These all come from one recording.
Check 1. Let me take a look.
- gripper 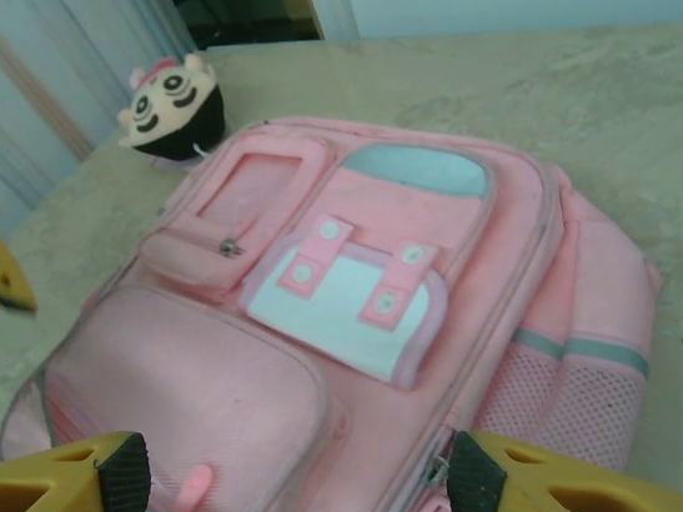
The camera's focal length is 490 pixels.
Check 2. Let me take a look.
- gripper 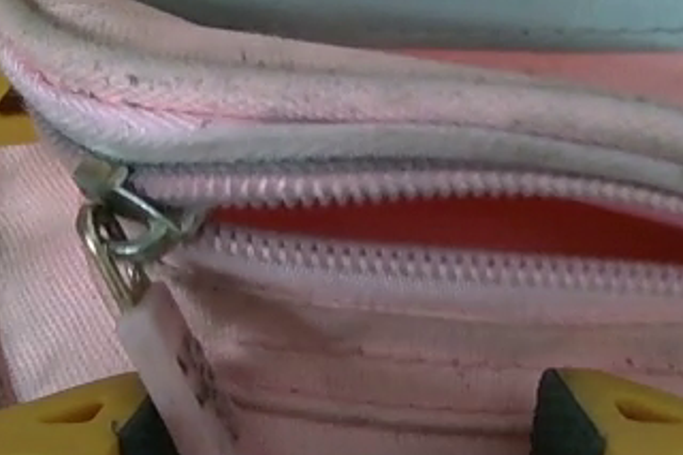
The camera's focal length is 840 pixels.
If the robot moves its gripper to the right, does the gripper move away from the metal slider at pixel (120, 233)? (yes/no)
Yes
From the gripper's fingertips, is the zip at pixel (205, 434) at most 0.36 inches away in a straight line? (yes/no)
No
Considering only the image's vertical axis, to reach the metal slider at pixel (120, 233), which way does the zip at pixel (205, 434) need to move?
Up
